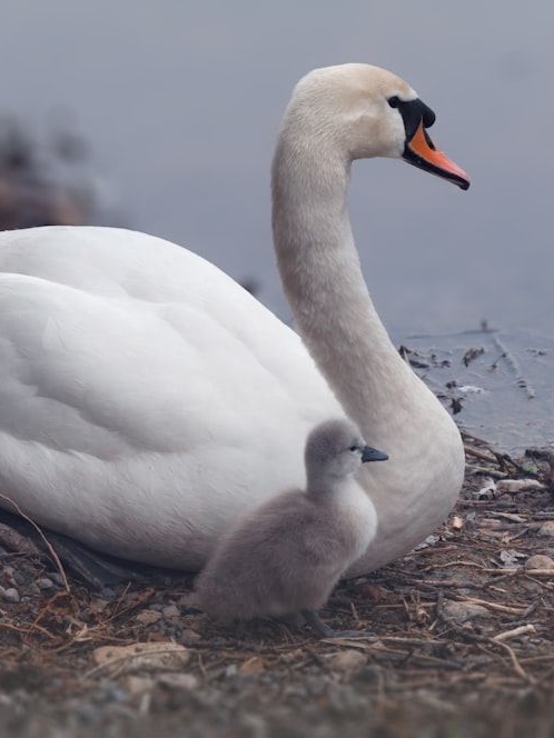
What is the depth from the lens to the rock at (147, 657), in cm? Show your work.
Edges: (92, 659), (190, 653)
Physical span parallel to the image plane ~ 32.1 cm
Span in the image = sqrt((190 - 92)**2 + (659 - 653)**2) = 98 px
Focal length ~ 2580 px
Distance = focal length * physical span / span in the image = 2580 * 32.1 / 98 = 845.1 cm
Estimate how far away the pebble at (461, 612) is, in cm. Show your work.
Edges: (439, 610), (490, 615)
Physical span parallel to the image plane ~ 19.7 cm
Span in the image = sqrt((490 - 439)**2 + (615 - 610)**2) = 51 px
Distance = focal length * physical span / span in the image = 2580 * 19.7 / 51 = 996.6 cm
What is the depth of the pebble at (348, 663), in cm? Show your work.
Edges: (328, 666), (367, 656)
Physical span parallel to the image plane ~ 13.3 cm
Span in the image = sqrt((367 - 328)**2 + (666 - 656)**2) = 40 px
Distance = focal length * physical span / span in the image = 2580 * 13.3 / 40 = 857.9 cm
